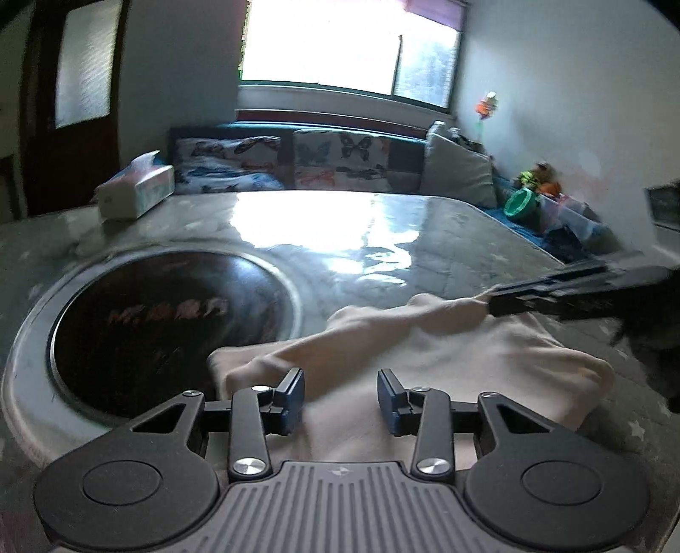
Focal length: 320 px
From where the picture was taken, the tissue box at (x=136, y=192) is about 0.36 m away.
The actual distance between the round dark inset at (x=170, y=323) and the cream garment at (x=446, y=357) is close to 0.22 m.
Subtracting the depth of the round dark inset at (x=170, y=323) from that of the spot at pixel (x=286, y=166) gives 1.48 m.
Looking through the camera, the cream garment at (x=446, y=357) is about 0.21 m away.
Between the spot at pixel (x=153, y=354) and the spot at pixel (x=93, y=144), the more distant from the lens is the spot at pixel (x=93, y=144).
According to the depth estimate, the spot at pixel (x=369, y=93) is 2.42 m from the camera.
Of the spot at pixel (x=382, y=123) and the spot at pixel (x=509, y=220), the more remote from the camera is the spot at pixel (x=382, y=123).
